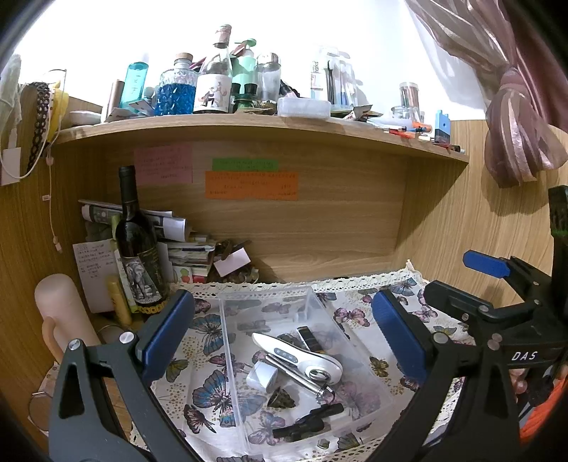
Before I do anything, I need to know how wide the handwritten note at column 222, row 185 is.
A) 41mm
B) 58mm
B)
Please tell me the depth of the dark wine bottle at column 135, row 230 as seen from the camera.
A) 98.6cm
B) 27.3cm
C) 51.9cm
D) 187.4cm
B)
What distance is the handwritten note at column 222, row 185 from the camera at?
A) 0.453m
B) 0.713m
A)
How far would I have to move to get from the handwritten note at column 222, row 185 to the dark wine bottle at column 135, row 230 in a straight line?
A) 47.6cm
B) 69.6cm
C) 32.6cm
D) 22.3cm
D)
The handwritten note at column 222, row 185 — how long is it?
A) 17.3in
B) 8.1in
B)
